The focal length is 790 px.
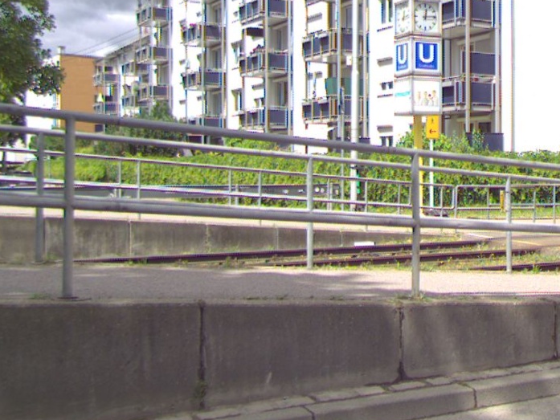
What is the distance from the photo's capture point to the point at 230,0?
48.8 meters

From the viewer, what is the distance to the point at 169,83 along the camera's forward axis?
59928mm

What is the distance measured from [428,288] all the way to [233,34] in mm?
44333

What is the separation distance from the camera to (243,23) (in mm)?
43402

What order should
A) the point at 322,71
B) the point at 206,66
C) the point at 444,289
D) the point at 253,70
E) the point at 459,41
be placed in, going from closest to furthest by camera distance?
the point at 444,289 < the point at 459,41 < the point at 322,71 < the point at 253,70 < the point at 206,66

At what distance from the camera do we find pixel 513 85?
83.9 ft

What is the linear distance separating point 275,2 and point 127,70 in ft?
109

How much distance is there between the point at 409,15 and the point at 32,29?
70.6ft

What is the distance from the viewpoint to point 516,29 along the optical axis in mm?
25286

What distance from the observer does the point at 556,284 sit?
5.75 metres

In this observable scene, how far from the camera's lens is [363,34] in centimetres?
3430

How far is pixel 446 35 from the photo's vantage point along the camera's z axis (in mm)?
28724

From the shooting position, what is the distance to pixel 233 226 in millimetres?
13380

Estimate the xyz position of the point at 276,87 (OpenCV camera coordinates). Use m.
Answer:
(-0.07, -6.35, 42.82)

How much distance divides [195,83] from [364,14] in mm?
20280

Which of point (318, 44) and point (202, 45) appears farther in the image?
point (202, 45)

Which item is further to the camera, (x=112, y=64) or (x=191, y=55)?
(x=112, y=64)

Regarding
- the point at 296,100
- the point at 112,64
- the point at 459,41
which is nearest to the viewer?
the point at 459,41

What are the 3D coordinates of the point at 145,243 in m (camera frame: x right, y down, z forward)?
(-2.04, 0.49, 12.99)

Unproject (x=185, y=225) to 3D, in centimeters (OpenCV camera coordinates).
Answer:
(-146, 22, 1315)

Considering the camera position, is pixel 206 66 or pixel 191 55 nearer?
pixel 206 66

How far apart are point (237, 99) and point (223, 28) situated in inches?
176

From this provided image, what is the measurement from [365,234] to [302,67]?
23127 mm
